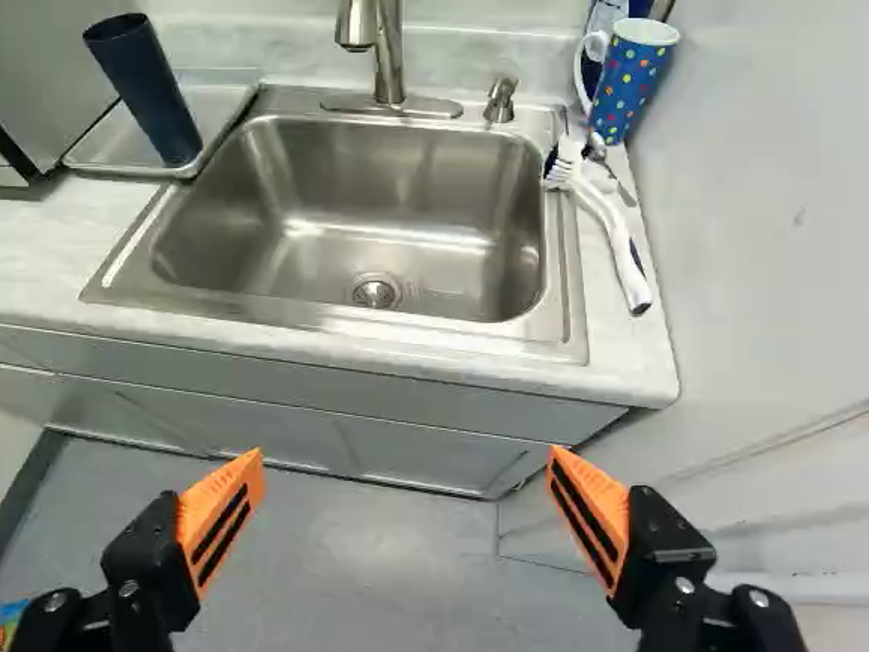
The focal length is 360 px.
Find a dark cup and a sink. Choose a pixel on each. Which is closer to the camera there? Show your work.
Dark cup: at (150, 93), depth ≈ 49.1 cm
Sink: at (336, 248), depth ≈ 77.6 cm
Compare the depths: 49.1 < 77.6
Closer to the camera: dark cup
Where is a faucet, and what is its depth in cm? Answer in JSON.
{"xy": [386, 53], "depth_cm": 54.7}
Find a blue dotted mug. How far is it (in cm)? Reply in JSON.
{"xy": [632, 72], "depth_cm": 49.0}
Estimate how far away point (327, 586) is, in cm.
106.0
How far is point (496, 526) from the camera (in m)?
1.139
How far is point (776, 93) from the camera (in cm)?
30.8
